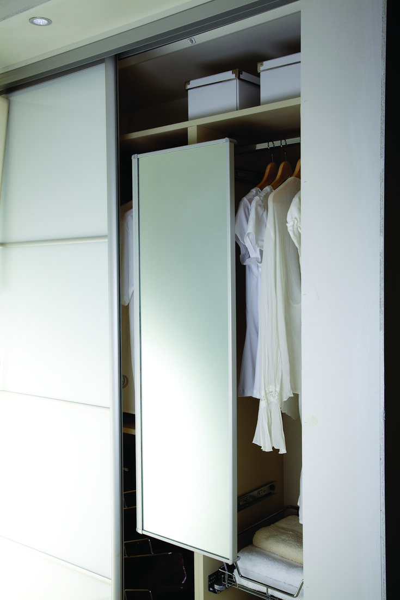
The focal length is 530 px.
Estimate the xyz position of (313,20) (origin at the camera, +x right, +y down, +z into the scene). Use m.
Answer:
(0.28, -0.68, 1.29)

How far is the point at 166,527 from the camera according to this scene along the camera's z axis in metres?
1.86

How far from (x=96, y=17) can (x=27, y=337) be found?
4.10 feet

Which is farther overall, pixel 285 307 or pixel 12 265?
pixel 12 265

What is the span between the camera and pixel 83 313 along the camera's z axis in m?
2.03

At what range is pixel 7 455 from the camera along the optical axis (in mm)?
2277

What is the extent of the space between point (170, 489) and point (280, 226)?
0.98 metres

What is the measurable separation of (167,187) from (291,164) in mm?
723

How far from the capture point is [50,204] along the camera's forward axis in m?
2.14

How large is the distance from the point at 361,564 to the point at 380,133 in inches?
39.4

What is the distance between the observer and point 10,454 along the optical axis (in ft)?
7.43

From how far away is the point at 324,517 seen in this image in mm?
1300

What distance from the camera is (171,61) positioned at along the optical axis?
1987 mm

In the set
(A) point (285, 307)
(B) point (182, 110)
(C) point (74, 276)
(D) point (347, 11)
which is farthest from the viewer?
(B) point (182, 110)

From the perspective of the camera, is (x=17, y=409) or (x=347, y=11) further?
(x=17, y=409)

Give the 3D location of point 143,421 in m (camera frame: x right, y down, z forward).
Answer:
(-0.20, 0.44, 1.92)

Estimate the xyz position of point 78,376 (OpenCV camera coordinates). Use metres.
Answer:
(-0.48, 0.30, 2.06)

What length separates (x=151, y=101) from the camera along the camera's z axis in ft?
8.33

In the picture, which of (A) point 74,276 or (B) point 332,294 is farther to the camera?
(A) point 74,276

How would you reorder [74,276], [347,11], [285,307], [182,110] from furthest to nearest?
[182,110]
[74,276]
[285,307]
[347,11]

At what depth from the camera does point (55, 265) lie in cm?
212

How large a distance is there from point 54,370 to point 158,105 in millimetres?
1377

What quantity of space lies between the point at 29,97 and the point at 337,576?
6.75 feet
